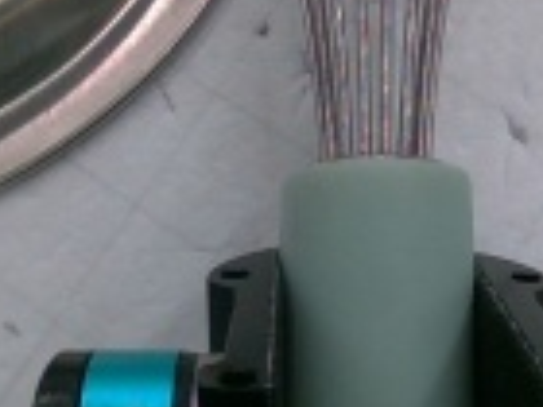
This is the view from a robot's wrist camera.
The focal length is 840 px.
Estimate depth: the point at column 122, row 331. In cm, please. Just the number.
11.5
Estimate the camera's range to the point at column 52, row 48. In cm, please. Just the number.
12.1
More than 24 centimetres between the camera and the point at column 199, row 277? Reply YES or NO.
NO
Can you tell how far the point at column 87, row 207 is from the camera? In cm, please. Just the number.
12.0
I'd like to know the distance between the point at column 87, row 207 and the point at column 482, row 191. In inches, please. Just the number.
2.2
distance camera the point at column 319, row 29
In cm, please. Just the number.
10.4
